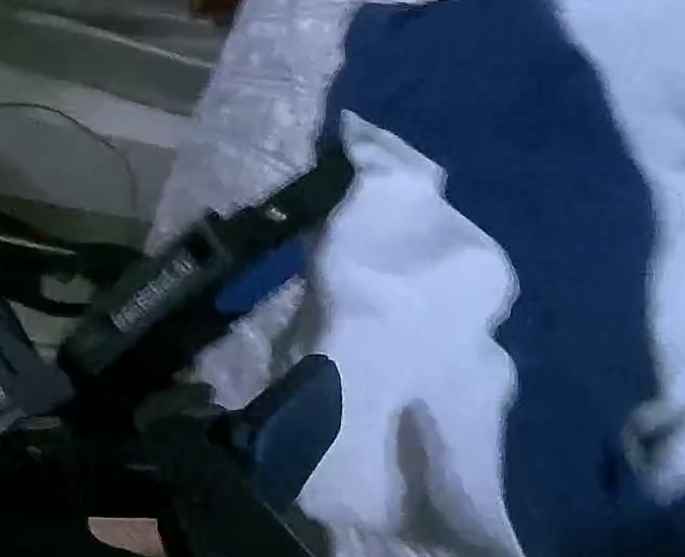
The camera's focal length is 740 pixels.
Which is closer: the spot at pixel column 229, row 12, the spot at pixel column 186, row 123?
(1) the spot at pixel column 229, row 12
(2) the spot at pixel column 186, row 123
Answer:
1
What distance separates the spot at pixel column 200, row 146 from the camera?
(1) 0.37 m
(2) 0.72 m
(3) 2.75 m
(4) 1.41 m
Answer:
2
In the actual world, the spot at pixel column 186, row 123 is how far from the spot at pixel column 189, row 3?
(1) 0.25 m
(2) 0.12 m
Answer:
1
